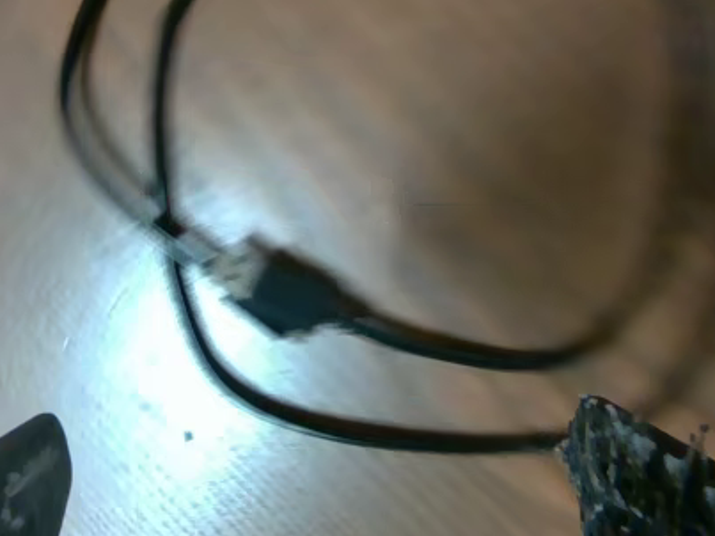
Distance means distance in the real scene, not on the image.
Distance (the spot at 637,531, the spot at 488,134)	9.9 cm
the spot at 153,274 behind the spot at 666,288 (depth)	2.8 cm
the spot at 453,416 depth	17.0 cm
